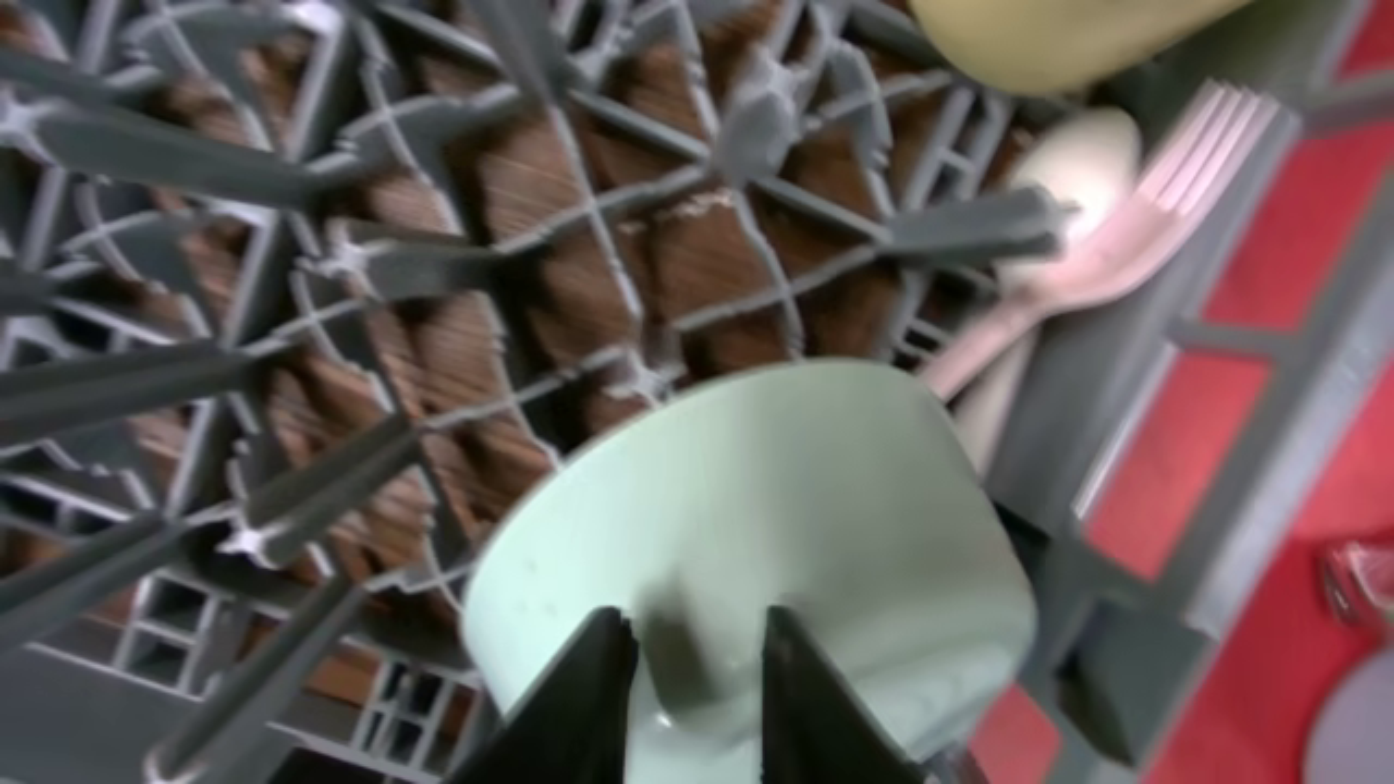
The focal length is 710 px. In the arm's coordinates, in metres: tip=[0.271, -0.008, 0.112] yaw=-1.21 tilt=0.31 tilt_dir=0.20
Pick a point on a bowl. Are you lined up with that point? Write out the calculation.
Bowl: at (761, 501)
Where the gripper would land: (689, 628)
Offset right in the picture ~ 0.011 m
Offset up in the picture ~ 0.016 m
Picture right, in the arm's axes = (cos(yaw), sin(yaw)) = (cos(-1.21), sin(-1.21)) = (0.353, -0.936)
Picture up, in the arm's axes = (-sin(yaw), cos(yaw)) = (0.936, 0.353)
Move = offset right * picture right + offset up * picture up = 0.011 * (0.353, -0.936) + 0.016 * (0.936, 0.353) = (0.019, -0.005) m
Target = tip + move = (0.271, -0.008) + (0.019, -0.005) = (0.290, -0.013) m
Length of the move = sqrt(0.019**2 + (-0.005)**2) = 0.01965 m
Lined up (within 0.02 m)? 0.01965 < 0.02, so yes
